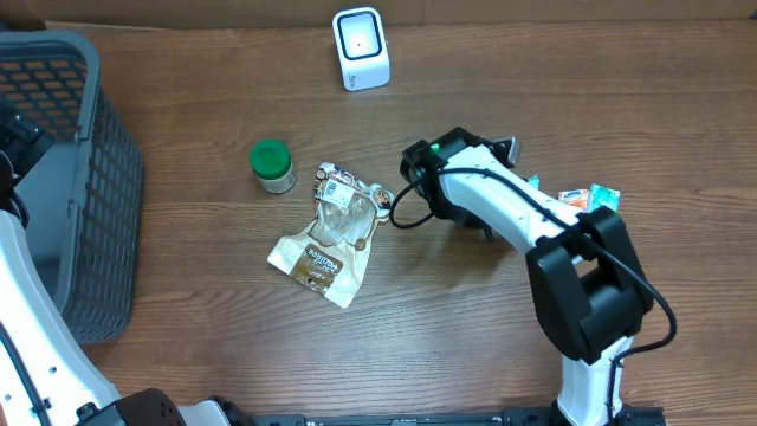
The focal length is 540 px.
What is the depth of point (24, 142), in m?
0.57
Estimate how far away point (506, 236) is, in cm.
56.4
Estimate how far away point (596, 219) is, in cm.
49.1
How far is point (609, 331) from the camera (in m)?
0.50
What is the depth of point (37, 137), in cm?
59.7
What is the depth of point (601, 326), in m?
0.49
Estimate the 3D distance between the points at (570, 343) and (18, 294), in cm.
45.9
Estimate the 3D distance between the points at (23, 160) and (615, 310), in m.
0.62
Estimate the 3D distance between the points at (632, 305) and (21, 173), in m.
0.64
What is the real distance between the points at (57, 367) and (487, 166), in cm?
44.3
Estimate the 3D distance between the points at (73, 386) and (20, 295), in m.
0.08
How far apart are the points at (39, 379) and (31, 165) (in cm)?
29.6
